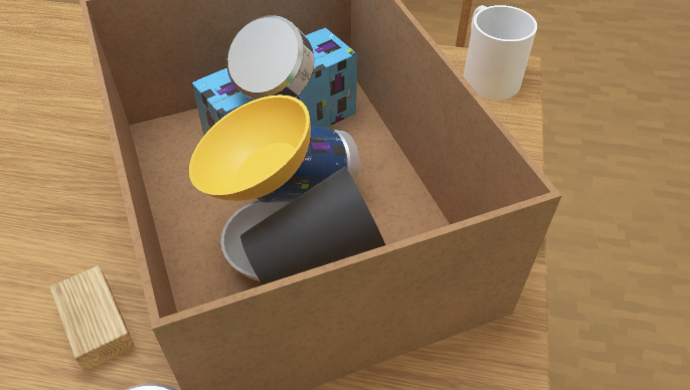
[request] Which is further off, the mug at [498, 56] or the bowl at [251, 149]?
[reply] The mug, it's more distant.
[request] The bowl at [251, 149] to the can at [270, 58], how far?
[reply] approx 3.8 inches
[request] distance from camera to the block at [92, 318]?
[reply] 21.5 inches.
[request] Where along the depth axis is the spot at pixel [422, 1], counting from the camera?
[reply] The spot at pixel [422, 1] sits about 89.9 inches away.
